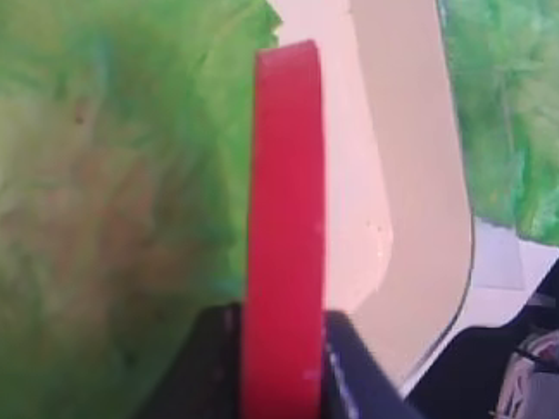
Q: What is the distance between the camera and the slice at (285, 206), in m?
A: about 0.089 meters
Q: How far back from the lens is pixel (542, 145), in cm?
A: about 30.5 centimeters
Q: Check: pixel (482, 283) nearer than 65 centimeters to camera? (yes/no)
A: yes
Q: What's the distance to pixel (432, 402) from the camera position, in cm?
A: about 109.7 centimeters
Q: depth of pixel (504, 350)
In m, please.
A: about 1.166 meters
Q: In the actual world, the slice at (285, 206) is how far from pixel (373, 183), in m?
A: about 0.183 meters
